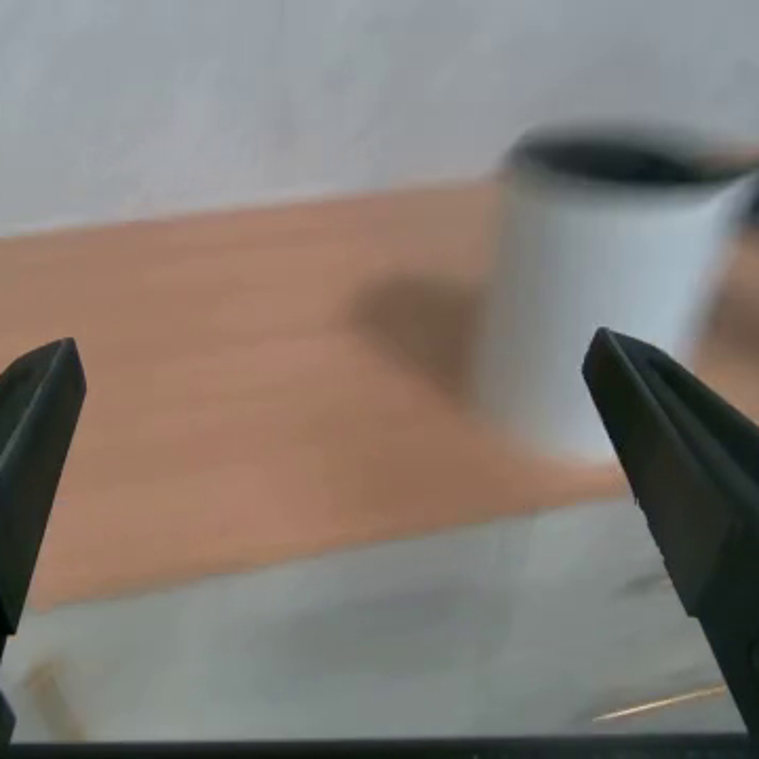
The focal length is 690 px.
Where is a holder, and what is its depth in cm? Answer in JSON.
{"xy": [595, 296], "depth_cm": 43.9}
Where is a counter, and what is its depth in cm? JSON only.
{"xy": [142, 401], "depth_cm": 58.2}
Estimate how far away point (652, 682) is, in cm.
79.3
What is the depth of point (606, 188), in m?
0.439
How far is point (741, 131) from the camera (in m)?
1.058
